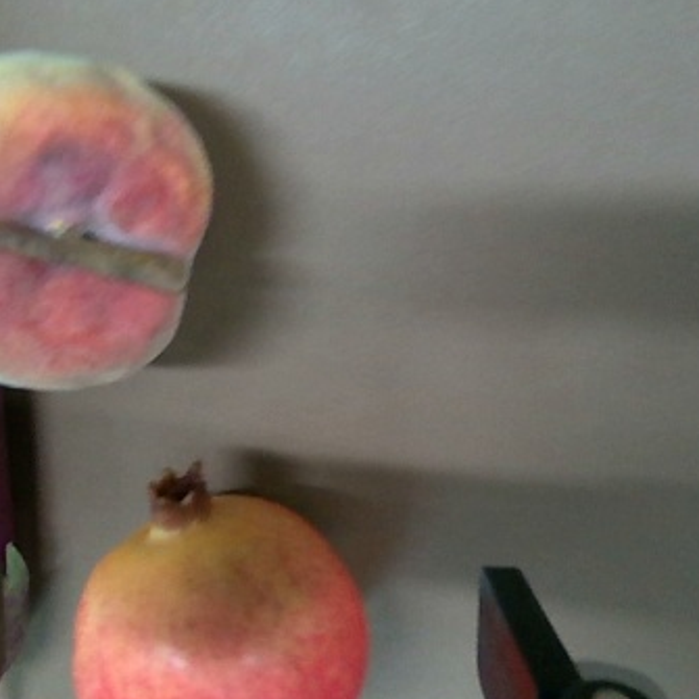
The vertical direction in the image that takes the gripper away from the pomegranate at (220, 622) is up.
The peach at (49, 193) is out of line with the gripper, and to fix that it must be moved in the image to the right.
To reach the peach at (49, 193), the pomegranate at (220, 622) would have to move horizontally in the image, toward the left.
Toward the peach at (49, 193), the pomegranate at (220, 622) must move in the image in this vertical direction: up.
